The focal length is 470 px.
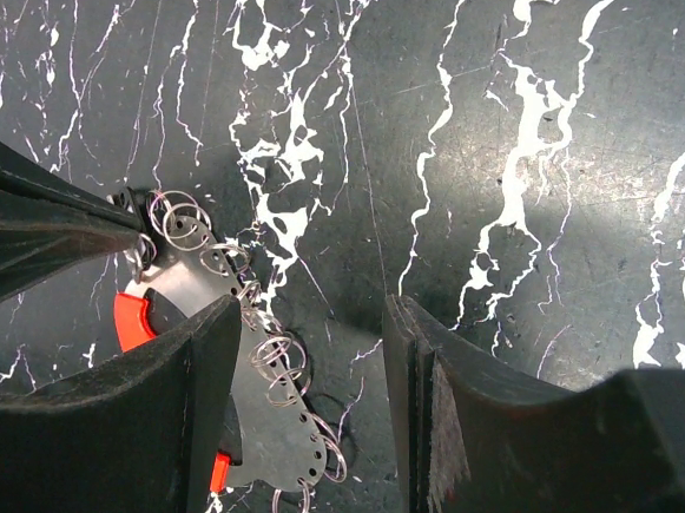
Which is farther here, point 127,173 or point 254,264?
point 127,173

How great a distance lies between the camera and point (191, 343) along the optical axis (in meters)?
0.098

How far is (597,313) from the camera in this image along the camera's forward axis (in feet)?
0.590

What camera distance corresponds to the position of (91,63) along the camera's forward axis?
0.250 metres

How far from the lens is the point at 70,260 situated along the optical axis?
0.678ft

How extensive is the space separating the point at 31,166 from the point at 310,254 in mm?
119

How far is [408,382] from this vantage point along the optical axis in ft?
0.347

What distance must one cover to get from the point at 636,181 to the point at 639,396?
0.166 metres

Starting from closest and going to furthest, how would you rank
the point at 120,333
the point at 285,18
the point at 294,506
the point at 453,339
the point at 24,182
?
the point at 453,339, the point at 24,182, the point at 285,18, the point at 294,506, the point at 120,333

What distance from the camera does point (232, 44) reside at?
221 mm

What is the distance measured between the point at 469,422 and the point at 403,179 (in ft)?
0.484

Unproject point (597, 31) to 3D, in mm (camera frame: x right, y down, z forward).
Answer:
(95, -84, 172)

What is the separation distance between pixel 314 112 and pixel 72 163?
15.1 cm

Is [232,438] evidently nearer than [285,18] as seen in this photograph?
No

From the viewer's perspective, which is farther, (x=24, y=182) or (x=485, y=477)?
(x=24, y=182)

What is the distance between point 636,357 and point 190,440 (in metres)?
0.166

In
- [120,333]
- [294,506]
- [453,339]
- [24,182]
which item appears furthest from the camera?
[120,333]

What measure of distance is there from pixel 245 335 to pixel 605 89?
0.186 m

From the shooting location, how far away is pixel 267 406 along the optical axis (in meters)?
0.228

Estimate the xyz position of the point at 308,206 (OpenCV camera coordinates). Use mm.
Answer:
(-16, -23, 216)

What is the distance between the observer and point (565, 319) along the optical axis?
0.603ft

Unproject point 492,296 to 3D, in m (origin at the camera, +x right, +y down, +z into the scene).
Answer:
(0.062, 0.016, 0.192)

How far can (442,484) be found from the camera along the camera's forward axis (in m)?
0.079
